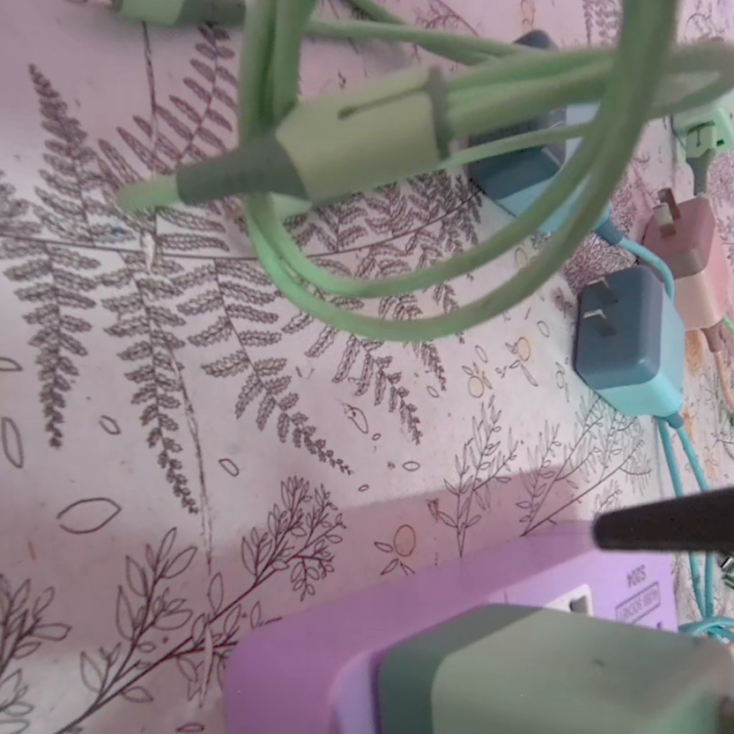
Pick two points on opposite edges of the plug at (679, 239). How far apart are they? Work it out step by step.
Real size ≈ 6.5 cm
Edge pixels: (664, 190), (706, 327)
Apparent size = √((706 - 664)² + (327 - 190)²) = 143 px
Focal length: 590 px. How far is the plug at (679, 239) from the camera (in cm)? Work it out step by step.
Depth = focal length · real size / apparent size = 590 · 6.5 / 143 = 26.8 cm
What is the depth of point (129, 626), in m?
0.107
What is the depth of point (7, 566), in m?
0.095
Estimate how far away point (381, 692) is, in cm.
10.0
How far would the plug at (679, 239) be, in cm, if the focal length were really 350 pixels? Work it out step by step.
Depth = focal length · real size / apparent size = 350 · 6.5 / 143 = 15.9 cm
